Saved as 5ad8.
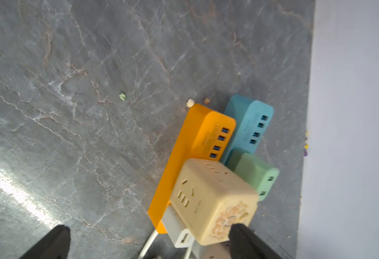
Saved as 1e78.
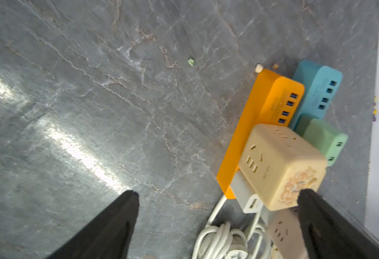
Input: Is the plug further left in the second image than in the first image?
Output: no
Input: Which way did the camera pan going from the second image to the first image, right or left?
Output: right
